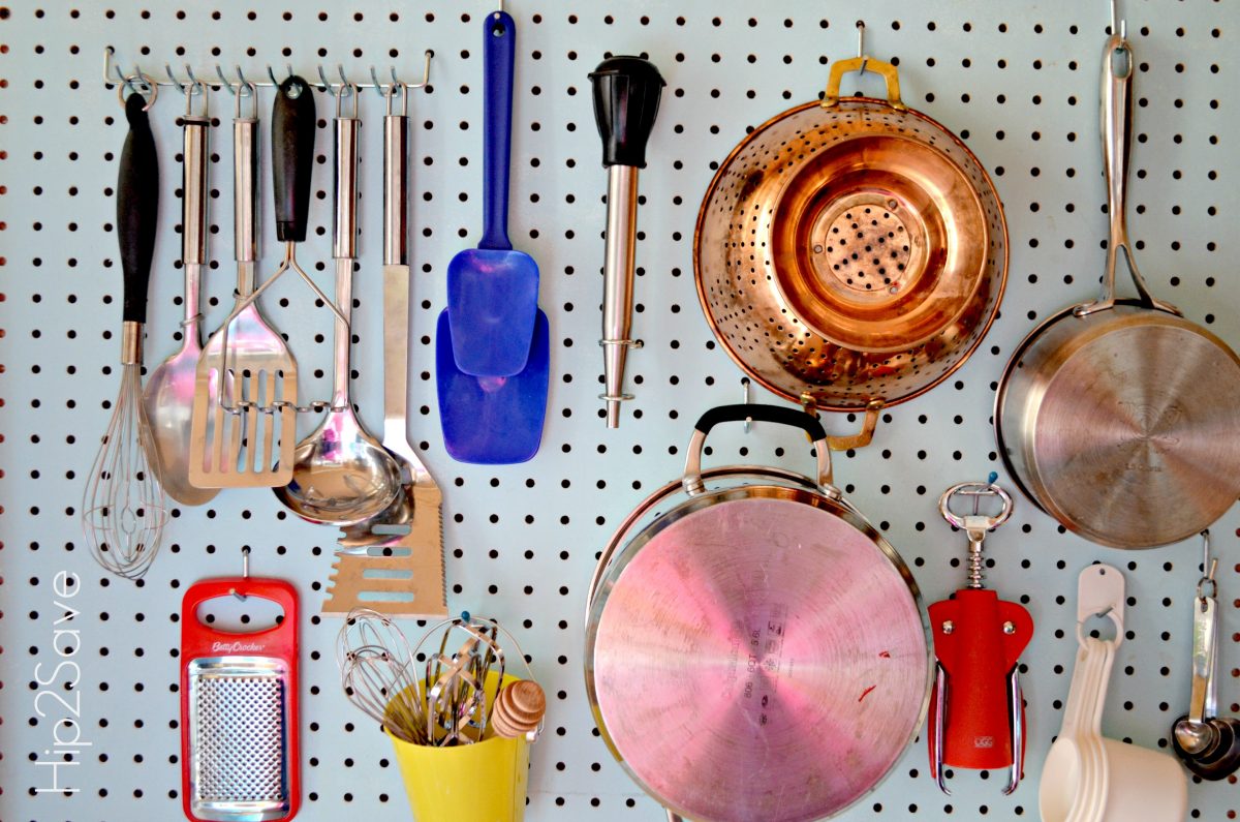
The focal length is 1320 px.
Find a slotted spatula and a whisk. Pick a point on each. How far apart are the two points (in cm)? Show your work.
Slotted spatula: at (415, 517), depth ≈ 85.1 cm
Whisk: at (130, 431), depth ≈ 84.9 cm
Gap across the image ≈ 19.2 cm
Depth gap = 85.1 − 84.9 = 0.2 cm
Straight-line distance = √(gap across the image² + depth gap²) = √(19.2² + 0.2²) = 19.2 cm
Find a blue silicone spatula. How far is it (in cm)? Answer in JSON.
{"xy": [494, 260], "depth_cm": 83.3}
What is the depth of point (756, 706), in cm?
77.5
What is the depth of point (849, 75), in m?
0.847
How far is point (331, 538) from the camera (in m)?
0.858
